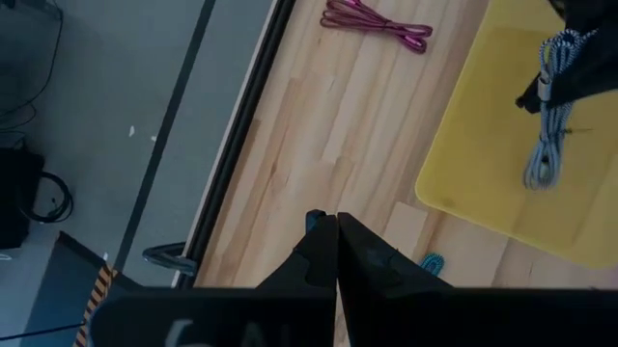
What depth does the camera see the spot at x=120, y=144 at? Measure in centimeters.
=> around 173.9 centimeters
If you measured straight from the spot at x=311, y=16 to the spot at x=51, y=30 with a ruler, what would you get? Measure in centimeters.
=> around 241.7 centimeters
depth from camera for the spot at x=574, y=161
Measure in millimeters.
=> around 349 millimeters
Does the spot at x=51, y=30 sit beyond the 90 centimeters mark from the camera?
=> yes
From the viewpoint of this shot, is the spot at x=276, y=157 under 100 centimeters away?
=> yes
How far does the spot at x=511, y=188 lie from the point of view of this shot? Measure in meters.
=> around 0.367 meters
